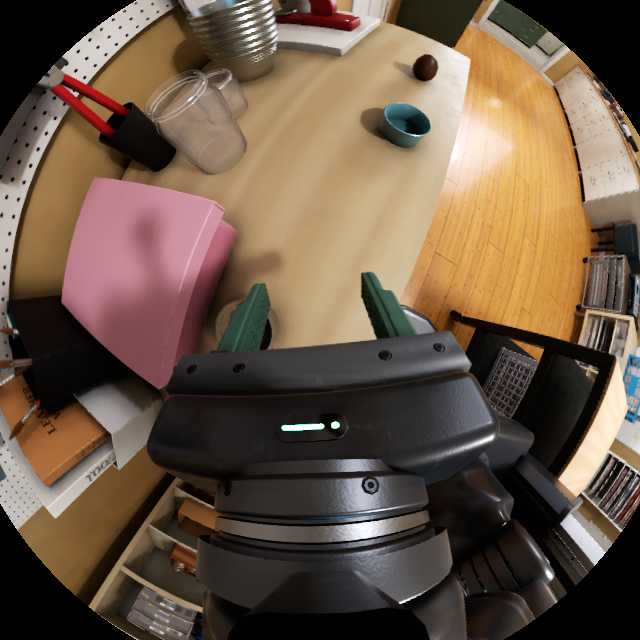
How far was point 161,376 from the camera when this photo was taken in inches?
7.50

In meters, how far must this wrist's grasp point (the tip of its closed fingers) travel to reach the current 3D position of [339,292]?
0.12

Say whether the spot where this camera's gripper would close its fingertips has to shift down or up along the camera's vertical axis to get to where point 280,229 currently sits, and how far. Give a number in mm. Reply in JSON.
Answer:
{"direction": "up", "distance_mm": 92}

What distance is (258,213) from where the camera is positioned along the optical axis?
26.0 centimetres

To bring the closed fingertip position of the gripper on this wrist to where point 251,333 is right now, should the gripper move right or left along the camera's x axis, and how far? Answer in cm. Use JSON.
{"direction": "left", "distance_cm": 3.3}

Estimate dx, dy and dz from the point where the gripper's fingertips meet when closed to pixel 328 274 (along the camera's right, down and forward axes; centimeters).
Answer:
(1.5, -3.3, 10.9)

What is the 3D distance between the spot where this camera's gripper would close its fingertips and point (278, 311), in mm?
125

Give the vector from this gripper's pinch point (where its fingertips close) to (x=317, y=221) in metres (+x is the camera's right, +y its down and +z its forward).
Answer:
(0.001, -0.101, 0.100)

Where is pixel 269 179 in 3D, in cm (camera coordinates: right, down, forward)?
(-6.8, -19.0, 25.4)

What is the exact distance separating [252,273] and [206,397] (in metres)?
0.23

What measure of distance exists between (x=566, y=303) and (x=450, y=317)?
1354 millimetres

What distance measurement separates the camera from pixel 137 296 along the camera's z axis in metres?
0.18

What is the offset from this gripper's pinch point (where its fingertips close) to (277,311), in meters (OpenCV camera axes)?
(-0.049, 0.012, 0.115)

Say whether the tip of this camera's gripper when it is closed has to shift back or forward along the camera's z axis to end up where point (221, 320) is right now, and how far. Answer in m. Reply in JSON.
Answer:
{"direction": "forward", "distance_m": 0.093}

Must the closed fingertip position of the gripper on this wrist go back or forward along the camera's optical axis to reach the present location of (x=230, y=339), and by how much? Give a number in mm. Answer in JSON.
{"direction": "back", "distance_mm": 56}

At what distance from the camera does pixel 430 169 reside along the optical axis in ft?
0.81

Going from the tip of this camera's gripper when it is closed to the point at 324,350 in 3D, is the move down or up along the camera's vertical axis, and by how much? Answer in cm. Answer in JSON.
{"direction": "down", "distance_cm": 3.3}

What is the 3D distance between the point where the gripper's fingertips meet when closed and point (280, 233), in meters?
0.14

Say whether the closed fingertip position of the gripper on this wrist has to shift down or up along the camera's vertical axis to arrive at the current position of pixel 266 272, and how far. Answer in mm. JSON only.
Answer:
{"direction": "up", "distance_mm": 37}

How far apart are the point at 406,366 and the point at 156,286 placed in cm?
22.4
